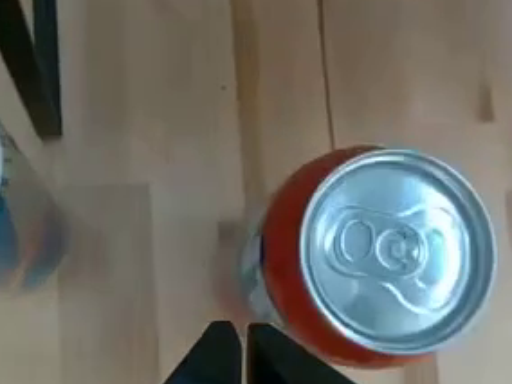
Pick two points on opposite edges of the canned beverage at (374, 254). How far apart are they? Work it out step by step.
True span ≈ 6.5 cm
Edge pixels: (274, 195), (475, 315)
Span in the image = √((475 − 274)² + (315 − 195)²) = 234 px
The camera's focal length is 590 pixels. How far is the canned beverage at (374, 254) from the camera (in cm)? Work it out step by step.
Distance = focal length × true span / span in the image = 590 × 6.5 / 234 = 16.4 cm
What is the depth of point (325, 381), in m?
0.08
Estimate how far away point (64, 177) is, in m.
0.27
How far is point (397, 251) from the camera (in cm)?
15.6
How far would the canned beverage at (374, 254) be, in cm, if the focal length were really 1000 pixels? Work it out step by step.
Distance = focal length × true span / span in the image = 1000 × 6.5 / 234 = 27.8 cm
